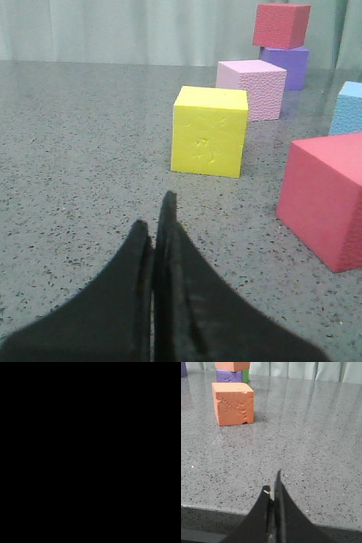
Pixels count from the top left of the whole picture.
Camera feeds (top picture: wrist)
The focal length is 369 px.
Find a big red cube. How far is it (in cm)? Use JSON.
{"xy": [347, 197], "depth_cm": 20.2}
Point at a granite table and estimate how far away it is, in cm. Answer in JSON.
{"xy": [33, 151], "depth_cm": 35.9}
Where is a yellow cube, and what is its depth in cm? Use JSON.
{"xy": [209, 130], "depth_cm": 30.4}
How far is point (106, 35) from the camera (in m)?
0.71
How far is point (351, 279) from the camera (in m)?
0.21
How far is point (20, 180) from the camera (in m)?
0.31
